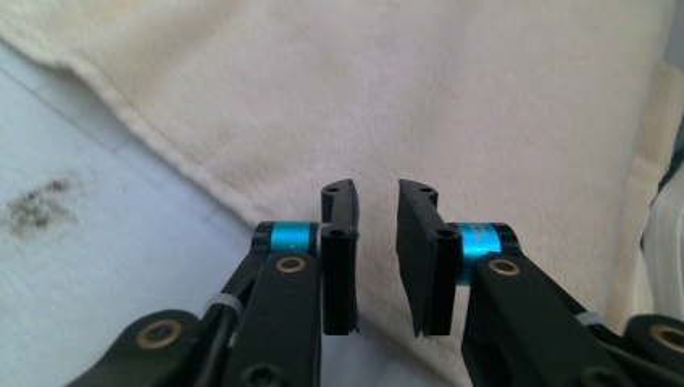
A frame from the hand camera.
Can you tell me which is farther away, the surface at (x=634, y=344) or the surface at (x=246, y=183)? The surface at (x=246, y=183).
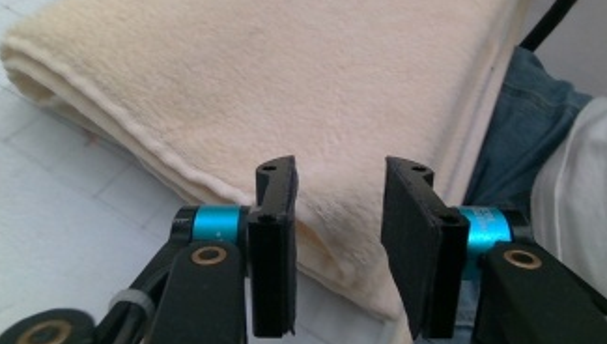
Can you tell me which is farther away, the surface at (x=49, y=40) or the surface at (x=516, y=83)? The surface at (x=516, y=83).
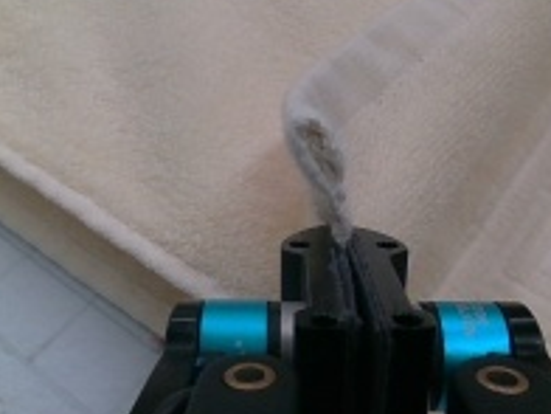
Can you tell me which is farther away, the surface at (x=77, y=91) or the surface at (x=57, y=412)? The surface at (x=77, y=91).
